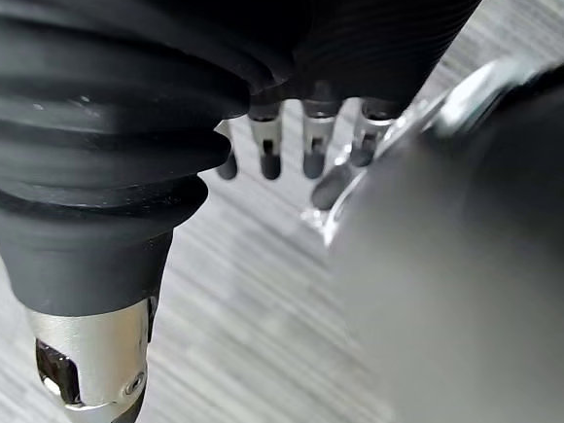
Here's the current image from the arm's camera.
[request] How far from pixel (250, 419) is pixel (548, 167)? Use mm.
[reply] My estimate is 866 mm.
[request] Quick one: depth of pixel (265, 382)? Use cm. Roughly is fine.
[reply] Approximately 72 cm.
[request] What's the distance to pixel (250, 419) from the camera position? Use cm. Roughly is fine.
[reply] I'd estimate 75 cm.
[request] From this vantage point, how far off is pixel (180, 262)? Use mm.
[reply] 686 mm or so.
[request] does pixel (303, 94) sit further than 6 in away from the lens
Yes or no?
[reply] No
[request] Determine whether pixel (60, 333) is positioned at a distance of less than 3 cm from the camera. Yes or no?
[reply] No
